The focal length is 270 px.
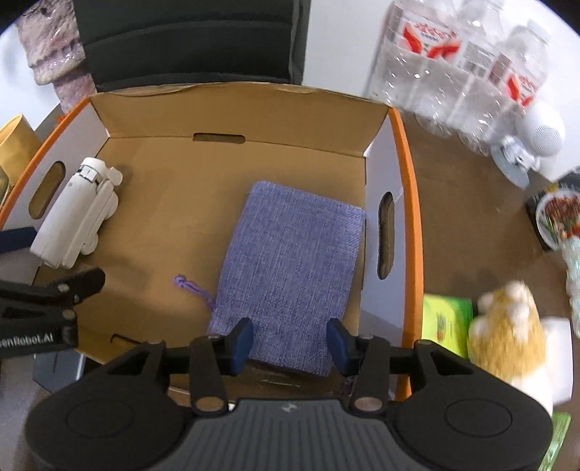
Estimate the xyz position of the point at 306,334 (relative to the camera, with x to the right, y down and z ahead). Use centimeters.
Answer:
(1.0, 4.7, 16.9)

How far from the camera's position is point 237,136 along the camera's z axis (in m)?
0.244

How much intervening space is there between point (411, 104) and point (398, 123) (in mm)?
167

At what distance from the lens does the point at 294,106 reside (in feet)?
0.668

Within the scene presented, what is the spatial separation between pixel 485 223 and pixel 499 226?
0.97 inches

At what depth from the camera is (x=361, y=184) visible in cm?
23.3

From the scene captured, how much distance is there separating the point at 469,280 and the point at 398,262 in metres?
0.123

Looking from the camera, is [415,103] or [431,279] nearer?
[431,279]

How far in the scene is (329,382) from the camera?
15.8 centimetres

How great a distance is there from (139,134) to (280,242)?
0.700 ft

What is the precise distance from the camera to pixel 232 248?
0.188 metres

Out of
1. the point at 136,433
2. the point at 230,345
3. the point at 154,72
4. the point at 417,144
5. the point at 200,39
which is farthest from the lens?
the point at 417,144

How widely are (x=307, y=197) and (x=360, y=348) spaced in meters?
0.141

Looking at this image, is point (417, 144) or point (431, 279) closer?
point (431, 279)

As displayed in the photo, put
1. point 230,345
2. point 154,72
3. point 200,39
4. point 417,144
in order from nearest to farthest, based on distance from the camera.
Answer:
point 230,345
point 200,39
point 154,72
point 417,144

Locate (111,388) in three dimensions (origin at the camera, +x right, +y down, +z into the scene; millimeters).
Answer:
(-47, 33, 53)

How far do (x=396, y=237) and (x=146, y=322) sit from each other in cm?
18.2

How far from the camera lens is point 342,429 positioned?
0.157ft

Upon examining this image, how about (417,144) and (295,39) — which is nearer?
(295,39)

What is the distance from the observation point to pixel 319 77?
307 millimetres

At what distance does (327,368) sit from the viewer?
152 mm

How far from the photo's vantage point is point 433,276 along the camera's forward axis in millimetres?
209

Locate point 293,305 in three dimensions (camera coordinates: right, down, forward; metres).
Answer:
(0.001, 0.029, 0.176)
